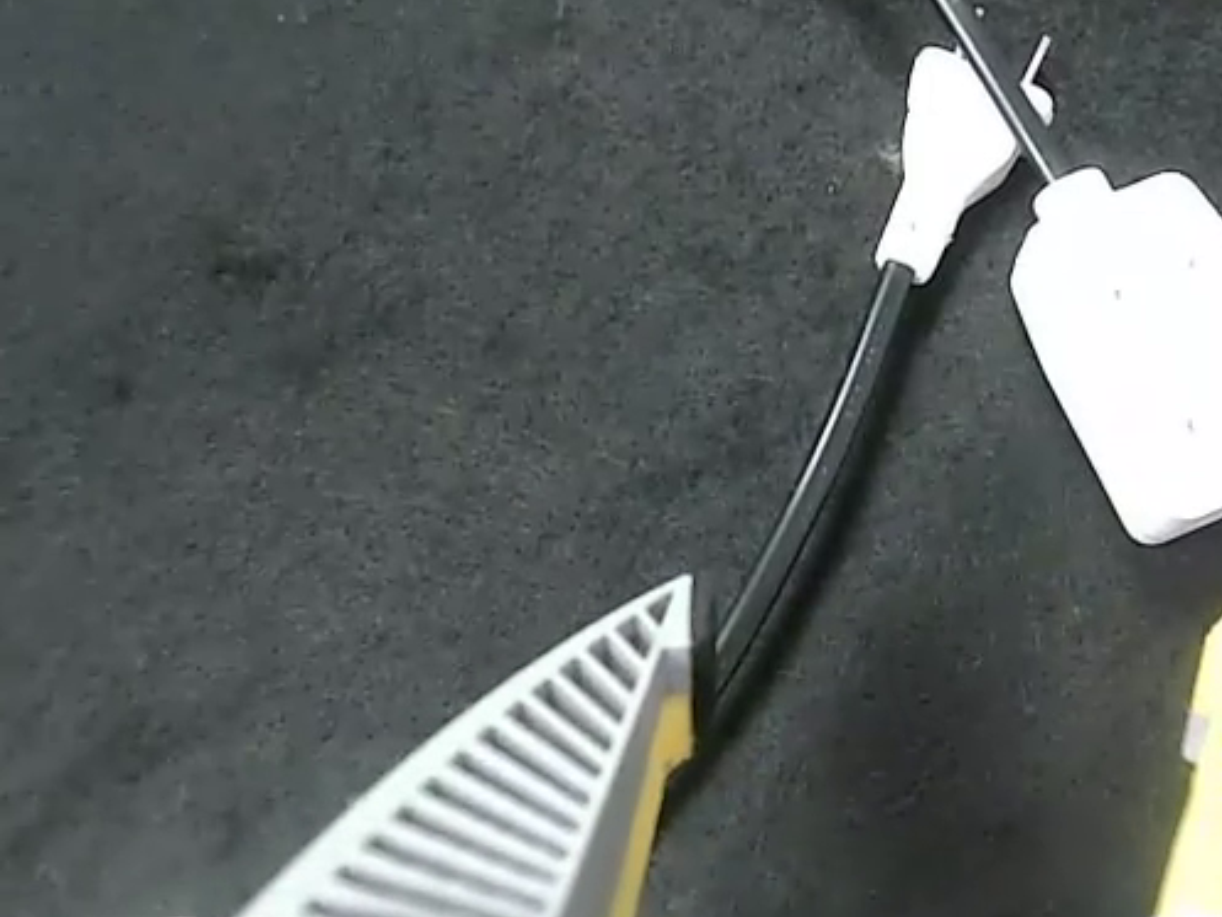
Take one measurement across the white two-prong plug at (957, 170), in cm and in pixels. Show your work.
Actual size ~ 1.7 cm
Endpoints: (903, 160), (1002, 179)
Size in the image = sqrt((1002 - 903)**2 + (179 - 160)**2) = 101 px
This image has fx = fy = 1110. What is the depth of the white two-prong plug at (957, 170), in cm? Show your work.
Distance from the camera = focal length * actual size / size in the image = 1110 * 1.7 / 101 = 18.7 cm
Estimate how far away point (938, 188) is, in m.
0.180
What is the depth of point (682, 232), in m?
0.191
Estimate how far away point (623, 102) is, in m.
0.202
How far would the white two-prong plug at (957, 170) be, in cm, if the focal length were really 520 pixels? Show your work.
Distance from the camera = focal length * actual size / size in the image = 520 * 1.7 / 101 = 8.8 cm
